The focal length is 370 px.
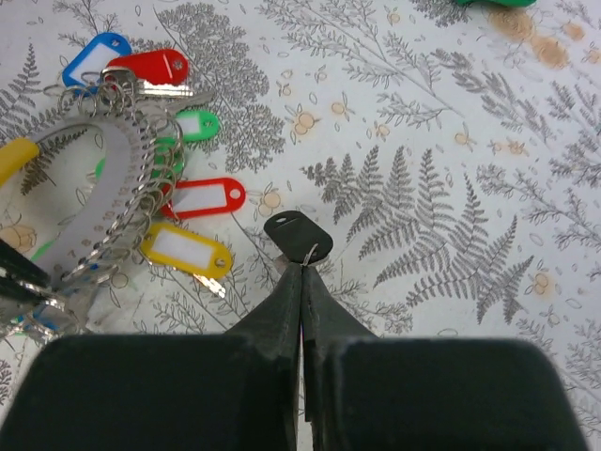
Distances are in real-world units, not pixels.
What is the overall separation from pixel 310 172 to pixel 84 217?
4.87 inches

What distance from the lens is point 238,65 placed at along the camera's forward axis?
0.24 meters

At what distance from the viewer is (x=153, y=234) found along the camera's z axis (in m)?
0.19

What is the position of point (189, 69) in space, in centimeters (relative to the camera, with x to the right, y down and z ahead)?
(-7.3, -10.2, 23.3)

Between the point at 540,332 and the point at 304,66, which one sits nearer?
the point at 540,332

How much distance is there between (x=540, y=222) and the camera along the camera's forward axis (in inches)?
9.55

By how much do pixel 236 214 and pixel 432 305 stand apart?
126mm

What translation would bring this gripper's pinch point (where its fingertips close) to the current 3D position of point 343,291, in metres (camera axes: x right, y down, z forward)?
(0.023, 0.017, 0.059)

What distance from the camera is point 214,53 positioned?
24.0 cm

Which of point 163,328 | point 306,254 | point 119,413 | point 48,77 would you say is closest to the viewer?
point 119,413

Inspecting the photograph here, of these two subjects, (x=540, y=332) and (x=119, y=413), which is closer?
(x=119, y=413)

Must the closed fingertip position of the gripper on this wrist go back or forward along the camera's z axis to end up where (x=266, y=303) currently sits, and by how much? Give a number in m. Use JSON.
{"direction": "back", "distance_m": 0.047}

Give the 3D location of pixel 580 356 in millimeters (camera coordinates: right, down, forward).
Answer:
(168, 77, 220)

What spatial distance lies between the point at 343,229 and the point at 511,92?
17.4 cm

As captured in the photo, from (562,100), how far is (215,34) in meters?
0.26

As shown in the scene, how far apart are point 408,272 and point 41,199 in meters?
0.21

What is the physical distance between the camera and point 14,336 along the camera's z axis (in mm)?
177

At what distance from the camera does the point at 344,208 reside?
22.3 centimetres

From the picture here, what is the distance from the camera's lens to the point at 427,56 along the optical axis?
0.878 ft

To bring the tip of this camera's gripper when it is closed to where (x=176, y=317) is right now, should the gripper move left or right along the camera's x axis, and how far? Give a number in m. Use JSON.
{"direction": "left", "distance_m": 0.066}

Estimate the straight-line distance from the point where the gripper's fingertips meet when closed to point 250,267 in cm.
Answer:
6.2

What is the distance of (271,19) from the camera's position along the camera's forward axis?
0.26 metres

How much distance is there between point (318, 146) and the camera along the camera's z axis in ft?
0.76

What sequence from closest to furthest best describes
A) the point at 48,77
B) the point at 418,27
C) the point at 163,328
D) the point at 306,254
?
1. the point at 306,254
2. the point at 163,328
3. the point at 48,77
4. the point at 418,27

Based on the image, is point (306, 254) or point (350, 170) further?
point (350, 170)

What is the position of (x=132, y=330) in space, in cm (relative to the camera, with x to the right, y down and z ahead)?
(-8.7, 5.1, 18.6)

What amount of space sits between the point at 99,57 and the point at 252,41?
0.315 feet
